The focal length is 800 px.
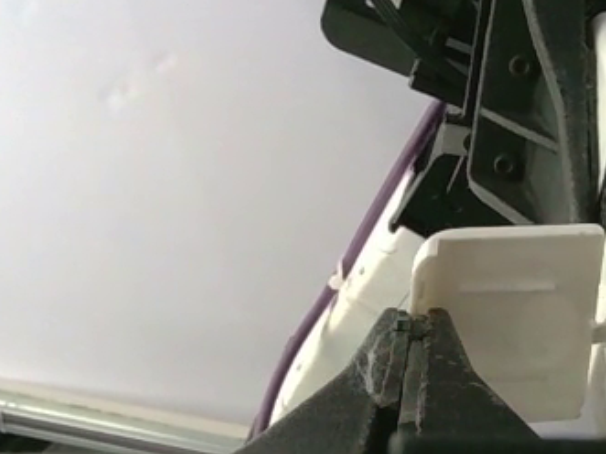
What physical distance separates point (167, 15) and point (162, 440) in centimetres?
46.9

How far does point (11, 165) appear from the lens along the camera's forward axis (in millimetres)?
888

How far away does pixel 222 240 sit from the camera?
2.784 ft

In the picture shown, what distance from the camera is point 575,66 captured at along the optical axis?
0.610 feet

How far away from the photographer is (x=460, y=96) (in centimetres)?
32.2

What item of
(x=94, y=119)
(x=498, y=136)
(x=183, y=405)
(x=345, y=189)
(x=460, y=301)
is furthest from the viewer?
(x=183, y=405)

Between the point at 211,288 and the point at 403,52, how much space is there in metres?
0.585

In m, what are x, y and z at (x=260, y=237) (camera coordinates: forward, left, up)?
(0.833, 0.039, -0.010)

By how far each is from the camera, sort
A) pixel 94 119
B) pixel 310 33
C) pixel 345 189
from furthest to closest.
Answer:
pixel 94 119, pixel 345 189, pixel 310 33

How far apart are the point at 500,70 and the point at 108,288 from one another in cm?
74.5

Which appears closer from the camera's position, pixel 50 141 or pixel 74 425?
pixel 50 141

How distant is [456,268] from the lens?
136 mm

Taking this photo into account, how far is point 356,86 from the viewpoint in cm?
74.5

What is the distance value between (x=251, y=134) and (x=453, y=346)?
69.2cm

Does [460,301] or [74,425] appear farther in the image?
[74,425]

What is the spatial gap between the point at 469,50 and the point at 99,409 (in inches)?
30.87

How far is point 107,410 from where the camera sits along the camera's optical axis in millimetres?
973

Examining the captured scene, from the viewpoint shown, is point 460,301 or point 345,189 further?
point 345,189

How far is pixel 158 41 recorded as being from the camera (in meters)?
0.787

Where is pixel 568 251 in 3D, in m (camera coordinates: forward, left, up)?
(0.133, -0.046, -0.004)

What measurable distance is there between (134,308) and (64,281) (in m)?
0.081

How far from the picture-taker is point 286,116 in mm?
776

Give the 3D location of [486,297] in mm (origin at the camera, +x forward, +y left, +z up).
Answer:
(138, -33, -13)
